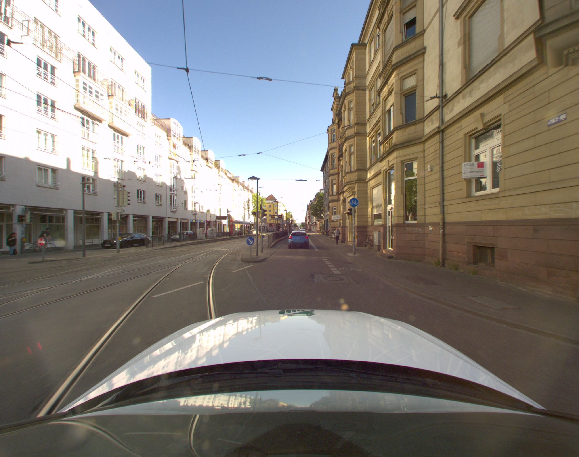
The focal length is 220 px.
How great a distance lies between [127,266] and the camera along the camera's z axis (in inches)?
325

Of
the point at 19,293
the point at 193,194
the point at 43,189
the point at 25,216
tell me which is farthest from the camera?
the point at 193,194

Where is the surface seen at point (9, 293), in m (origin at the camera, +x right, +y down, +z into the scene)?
(-6.05, 1.40, 4.62)

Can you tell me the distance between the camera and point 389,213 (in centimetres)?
1203

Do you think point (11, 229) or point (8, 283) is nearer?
point (8, 283)

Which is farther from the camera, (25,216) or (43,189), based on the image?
(43,189)

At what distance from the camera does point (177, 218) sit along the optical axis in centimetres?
3484

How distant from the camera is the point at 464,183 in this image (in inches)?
297

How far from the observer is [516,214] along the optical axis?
572cm

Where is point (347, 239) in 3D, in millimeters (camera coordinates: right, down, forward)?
(5416, 1206, 21766)

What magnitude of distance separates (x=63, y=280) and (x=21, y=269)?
181 inches

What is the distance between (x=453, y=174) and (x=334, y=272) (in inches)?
232

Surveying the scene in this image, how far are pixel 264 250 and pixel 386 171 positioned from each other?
878cm

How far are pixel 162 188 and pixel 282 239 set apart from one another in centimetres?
1924

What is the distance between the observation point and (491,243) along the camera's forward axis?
6772 millimetres

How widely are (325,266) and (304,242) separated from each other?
882 cm

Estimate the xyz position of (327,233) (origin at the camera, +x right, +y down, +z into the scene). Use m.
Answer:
(6.47, 1.09, 41.39)

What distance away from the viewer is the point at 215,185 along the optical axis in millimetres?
50928

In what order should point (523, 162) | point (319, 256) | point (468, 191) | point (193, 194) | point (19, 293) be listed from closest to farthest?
point (19, 293) → point (523, 162) → point (468, 191) → point (319, 256) → point (193, 194)

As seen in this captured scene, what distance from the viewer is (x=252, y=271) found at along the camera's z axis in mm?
6847

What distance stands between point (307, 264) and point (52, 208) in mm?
21931

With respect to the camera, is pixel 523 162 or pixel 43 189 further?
pixel 43 189

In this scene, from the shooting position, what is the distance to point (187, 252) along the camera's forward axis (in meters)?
13.8
